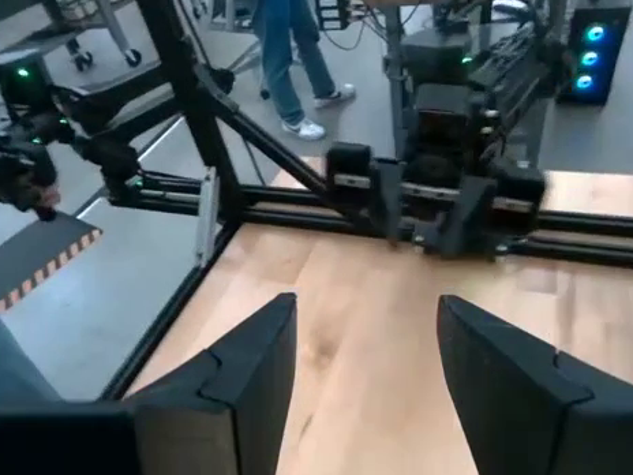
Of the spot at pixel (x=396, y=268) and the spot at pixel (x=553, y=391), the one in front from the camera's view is the spot at pixel (x=553, y=391).
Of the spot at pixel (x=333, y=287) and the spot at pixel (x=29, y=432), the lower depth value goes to the spot at pixel (x=29, y=432).
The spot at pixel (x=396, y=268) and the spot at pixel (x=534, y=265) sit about 17.5 centimeters from each other.
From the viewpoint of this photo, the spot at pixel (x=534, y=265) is 55.8 centimeters away.
